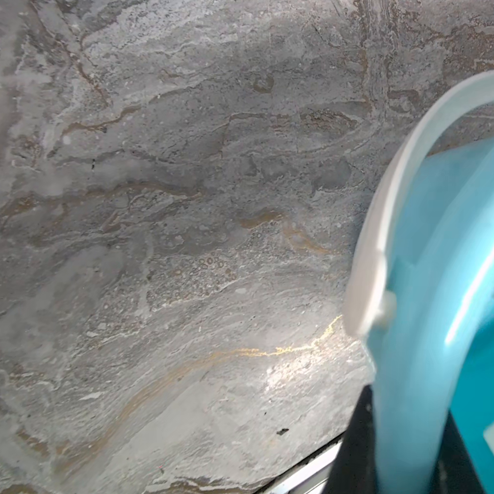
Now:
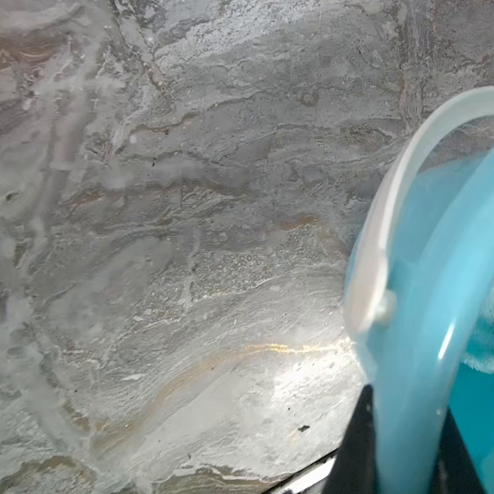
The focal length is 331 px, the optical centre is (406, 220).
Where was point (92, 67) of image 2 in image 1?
[10, 61]
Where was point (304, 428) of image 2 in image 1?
[283, 431]
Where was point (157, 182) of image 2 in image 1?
[99, 186]
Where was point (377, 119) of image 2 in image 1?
[340, 103]
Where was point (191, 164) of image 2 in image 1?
[136, 163]
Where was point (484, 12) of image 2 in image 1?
out of view
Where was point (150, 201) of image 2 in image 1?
[93, 207]
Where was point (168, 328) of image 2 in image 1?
[126, 341]
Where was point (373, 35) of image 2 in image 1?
[329, 10]
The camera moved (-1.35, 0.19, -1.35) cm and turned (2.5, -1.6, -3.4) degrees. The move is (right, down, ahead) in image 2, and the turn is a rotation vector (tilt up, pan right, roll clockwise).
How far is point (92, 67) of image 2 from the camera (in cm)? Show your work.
In image 1: (10, 61)
Lens distortion: small, but non-square pixels can throw off triangulation
Depth by eye ≈ 20.3 cm
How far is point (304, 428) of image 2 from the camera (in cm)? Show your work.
In image 1: (283, 431)
Lens distortion: small, but non-square pixels can throw off triangulation
Depth by eye ≈ 24.3 cm
